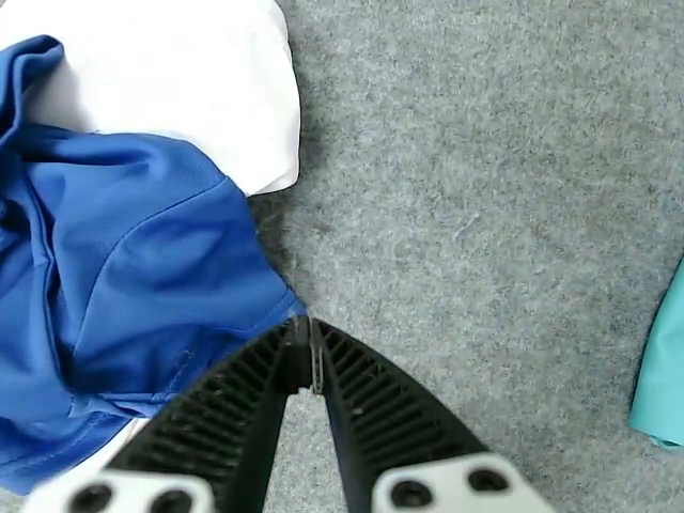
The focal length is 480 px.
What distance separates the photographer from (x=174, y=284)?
0.208 m

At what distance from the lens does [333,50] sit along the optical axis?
0.254m

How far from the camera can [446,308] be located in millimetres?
271

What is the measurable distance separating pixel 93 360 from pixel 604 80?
10.86 inches

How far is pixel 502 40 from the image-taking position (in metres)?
0.252

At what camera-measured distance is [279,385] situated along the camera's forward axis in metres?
0.113

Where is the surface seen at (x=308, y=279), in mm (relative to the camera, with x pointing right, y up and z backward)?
(-11, -16, -270)

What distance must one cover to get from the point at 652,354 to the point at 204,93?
27.1 centimetres

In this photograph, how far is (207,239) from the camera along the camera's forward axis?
21.0 centimetres

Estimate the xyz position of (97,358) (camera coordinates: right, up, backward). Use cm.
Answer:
(-9.0, -4.2, -19.0)

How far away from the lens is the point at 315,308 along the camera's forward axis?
0.892 feet

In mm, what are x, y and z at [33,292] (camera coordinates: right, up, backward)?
(-109, -15, -181)

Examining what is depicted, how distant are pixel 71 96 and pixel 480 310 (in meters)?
0.227

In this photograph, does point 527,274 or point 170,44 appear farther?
point 527,274

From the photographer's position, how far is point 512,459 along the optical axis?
28.2 centimetres

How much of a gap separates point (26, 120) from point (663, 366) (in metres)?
0.341

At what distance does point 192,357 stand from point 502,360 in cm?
16.9

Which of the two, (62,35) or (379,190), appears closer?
(62,35)

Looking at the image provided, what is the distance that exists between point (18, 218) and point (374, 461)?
0.172 m

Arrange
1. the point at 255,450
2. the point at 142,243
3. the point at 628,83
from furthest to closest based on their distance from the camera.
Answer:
1. the point at 628,83
2. the point at 142,243
3. the point at 255,450

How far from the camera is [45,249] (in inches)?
7.29

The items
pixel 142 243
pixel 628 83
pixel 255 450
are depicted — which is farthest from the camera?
pixel 628 83

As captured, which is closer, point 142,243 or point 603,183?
point 142,243
